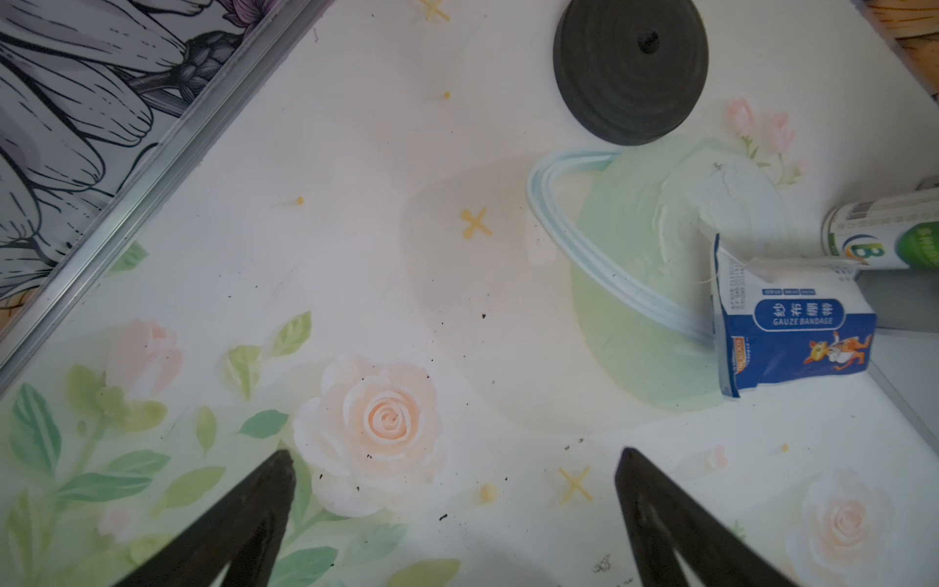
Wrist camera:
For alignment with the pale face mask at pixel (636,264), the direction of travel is right.
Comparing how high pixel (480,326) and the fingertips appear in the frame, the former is higher.
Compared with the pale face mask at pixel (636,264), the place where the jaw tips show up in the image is lower.
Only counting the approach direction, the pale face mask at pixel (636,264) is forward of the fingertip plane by 0.162 m.
